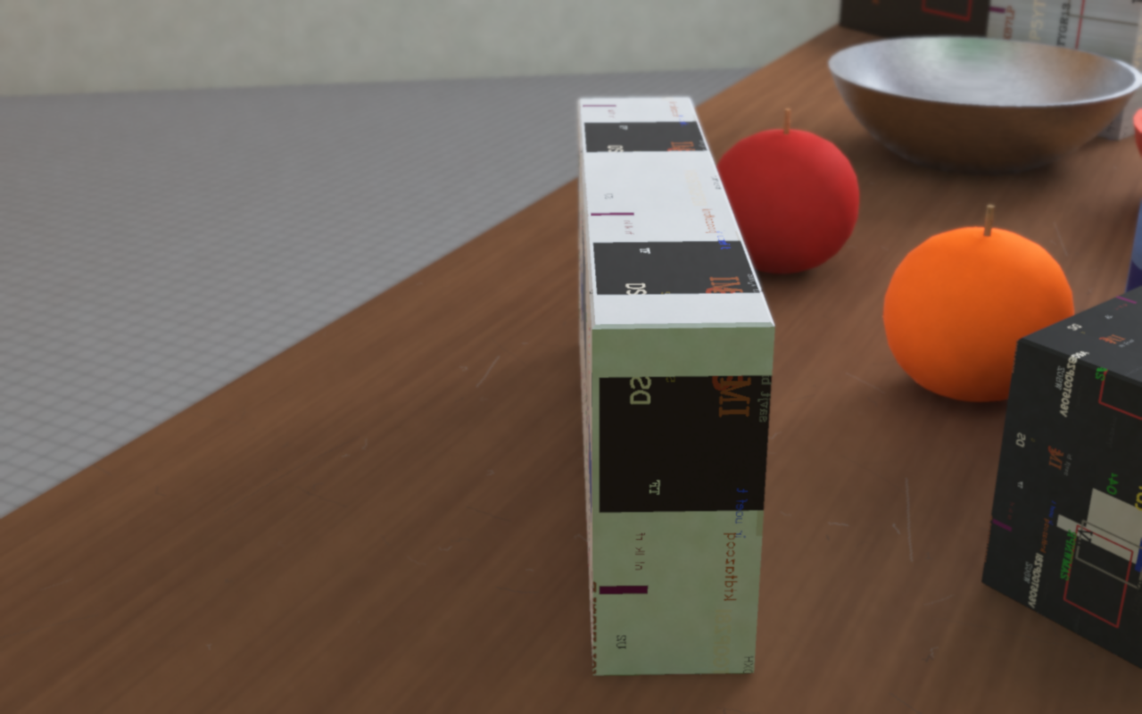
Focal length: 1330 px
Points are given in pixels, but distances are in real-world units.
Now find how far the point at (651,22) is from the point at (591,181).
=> 3370 mm.
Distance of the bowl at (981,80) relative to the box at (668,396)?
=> 545 mm.
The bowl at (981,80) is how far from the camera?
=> 762 mm.
